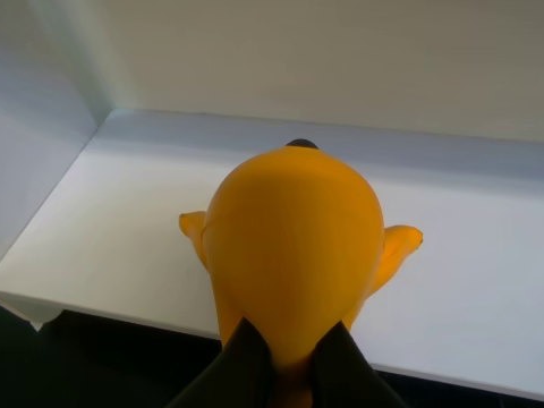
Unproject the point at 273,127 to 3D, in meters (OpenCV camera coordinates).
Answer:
(0.002, -0.069, 0.331)

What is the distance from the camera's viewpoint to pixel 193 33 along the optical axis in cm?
28.7

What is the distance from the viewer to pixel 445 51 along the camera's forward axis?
10.04 inches

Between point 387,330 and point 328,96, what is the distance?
187mm

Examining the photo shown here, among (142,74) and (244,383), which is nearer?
(244,383)

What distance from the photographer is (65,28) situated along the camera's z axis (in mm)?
293

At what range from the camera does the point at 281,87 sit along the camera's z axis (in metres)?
0.31

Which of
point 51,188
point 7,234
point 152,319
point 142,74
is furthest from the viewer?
point 142,74

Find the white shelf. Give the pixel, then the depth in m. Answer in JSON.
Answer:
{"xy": [506, 296], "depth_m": 0.220}

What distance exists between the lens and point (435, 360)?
0.656 ft

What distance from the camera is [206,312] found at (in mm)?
225

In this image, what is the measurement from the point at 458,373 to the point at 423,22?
0.22 m

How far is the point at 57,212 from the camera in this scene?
0.933ft

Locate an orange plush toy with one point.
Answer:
(296, 243)

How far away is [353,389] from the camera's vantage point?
6.2 cm

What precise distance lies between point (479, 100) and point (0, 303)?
0.39 m

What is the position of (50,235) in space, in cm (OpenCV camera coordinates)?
(-16.5, 2.3, 27.1)

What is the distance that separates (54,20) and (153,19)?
0.08 m

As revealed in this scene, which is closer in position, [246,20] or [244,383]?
[244,383]
